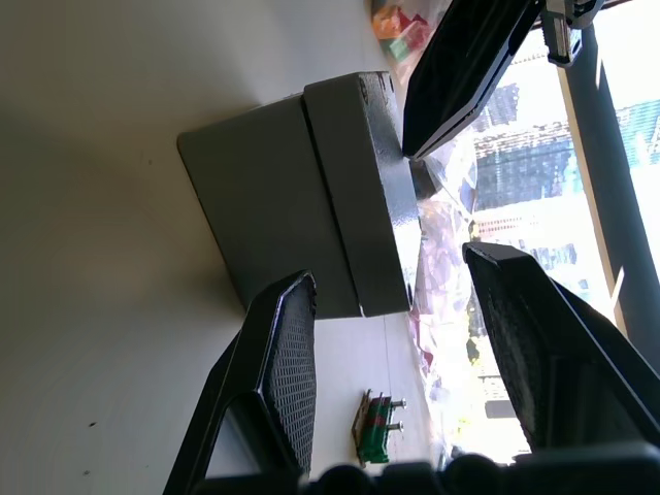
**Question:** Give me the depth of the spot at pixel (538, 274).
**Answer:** 7.5 cm from the camera.

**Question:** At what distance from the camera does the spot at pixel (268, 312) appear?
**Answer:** It's roughly 8.1 cm from the lens.

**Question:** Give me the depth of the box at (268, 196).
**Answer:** Looks like 11.4 cm.

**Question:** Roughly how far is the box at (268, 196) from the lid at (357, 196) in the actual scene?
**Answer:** They're about 2.5 cm apart.

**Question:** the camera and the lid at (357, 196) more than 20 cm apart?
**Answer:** no

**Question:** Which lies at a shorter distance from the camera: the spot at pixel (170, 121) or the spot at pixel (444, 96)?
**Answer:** The spot at pixel (170, 121) is nearer the lens.

